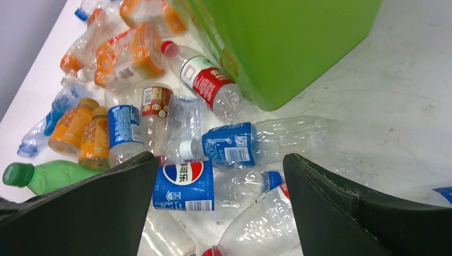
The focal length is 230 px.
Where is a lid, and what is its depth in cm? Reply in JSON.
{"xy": [19, 172], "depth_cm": 29.0}
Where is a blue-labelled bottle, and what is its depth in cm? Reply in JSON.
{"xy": [248, 143], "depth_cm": 30.7}
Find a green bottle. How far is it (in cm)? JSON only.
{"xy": [46, 177], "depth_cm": 31.5}
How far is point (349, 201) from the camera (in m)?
0.073
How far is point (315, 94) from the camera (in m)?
0.363
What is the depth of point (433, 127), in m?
0.297
